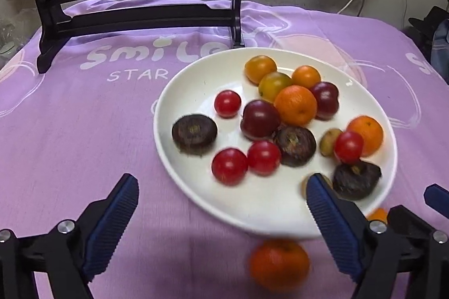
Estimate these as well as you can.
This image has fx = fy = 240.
Which way do you tap the round orange near (363,125), left or right in this view, to close the gap between it and the red tomato near (228,163)? Left.
Would light from a torch held at the red tomato near (228,163) have to travel left or right across the picture to reach the round orange near (363,125)? Right.
